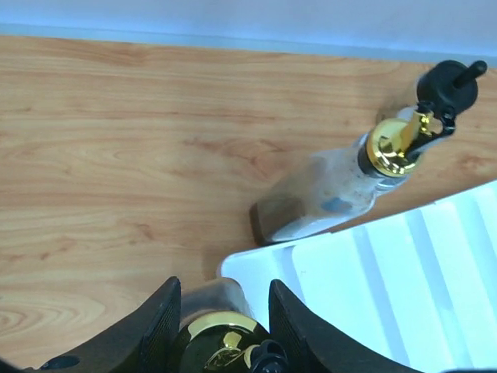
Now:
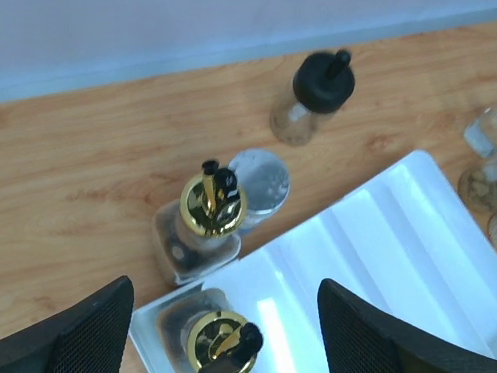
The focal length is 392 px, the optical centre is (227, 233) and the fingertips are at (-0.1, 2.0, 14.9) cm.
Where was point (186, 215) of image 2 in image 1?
[373, 149]
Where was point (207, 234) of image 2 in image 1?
[388, 168]
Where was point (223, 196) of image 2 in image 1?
[431, 131]
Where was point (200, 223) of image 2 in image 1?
[385, 157]
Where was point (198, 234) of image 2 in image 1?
[376, 167]
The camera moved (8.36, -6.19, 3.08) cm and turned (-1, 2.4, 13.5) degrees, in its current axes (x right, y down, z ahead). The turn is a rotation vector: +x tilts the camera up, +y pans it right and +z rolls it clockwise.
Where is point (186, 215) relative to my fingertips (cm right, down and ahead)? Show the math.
Same point in image 1: (373, 149)
Lens distortion: small
Without the rotation = (373, 149) rotated by (1, -2.4, -13.5) degrees = (331, 113)
Shift in x = 331 - 186 = 145 px
Pixels from centre = 331 - 227 = 104 px
Depth = (focal length · move right - pixels from centre · move ahead) / shift = (392 · 8.36 - 104 · 3.08) / 145 = (3277.12 - 320.32) / 145 = 2956.8 / 145 = 20.4 cm
Right of the camera = (x - centre x) · depth / focal length = (186 - 227) · 20.4 / 392 = -2.1 cm
Down from the camera = (y - centre y) · depth / focal length = (215 - 233) · 20.4 / 392 = -0.9 cm
Offset = (right, down, depth) - fingertips = (-2.1, -0.9, 20.4) - (-0.1, 2.0, 14.9) = (-2.0, -2.9, 5.5) cm
Between the fingers? no
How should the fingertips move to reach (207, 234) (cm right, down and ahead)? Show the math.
Same point in image 1: (388, 168)
Lens distortion: small
Without the rotation = (388, 168) rotated by (1, -2.4, -13.5) degrees = (350, 129)
Shift in x = 350 - 207 = 143 px
Pixels from centre = 350 - 227 = 123 px
Depth = (focal length · move right - pixels from centre · move ahead) / shift = (392 · 8.36 - 123 · 3.08) / 143 = (3277.12 - 378.84) / 143 = 2898.28 / 143 = 20.3 cm
Right of the camera = (x - centre x) · depth / focal length = (207 - 227) · 20.3 / 392 = -1.0 cm
Down from the camera = (y - centre y) · depth / focal length = (234 - 233) · 20.3 / 392 = 0.1 cm
Offset = (right, down, depth) - fingertips = (-1.0, 0.1, 20.3) - (-0.1, 2.0, 14.9) = (-0.9, -1.9, 5.4) cm
Between the fingers? no
